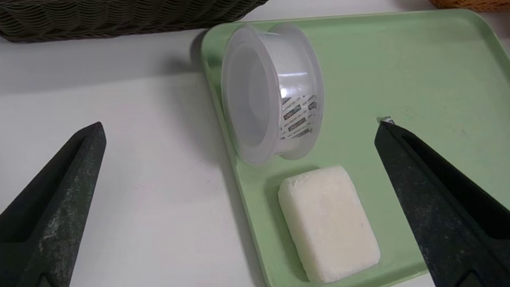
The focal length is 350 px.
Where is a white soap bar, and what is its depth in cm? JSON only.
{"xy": [327, 219], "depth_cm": 27.5}
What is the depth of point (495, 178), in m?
0.362
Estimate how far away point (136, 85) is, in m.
0.316
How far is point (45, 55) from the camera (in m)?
0.309
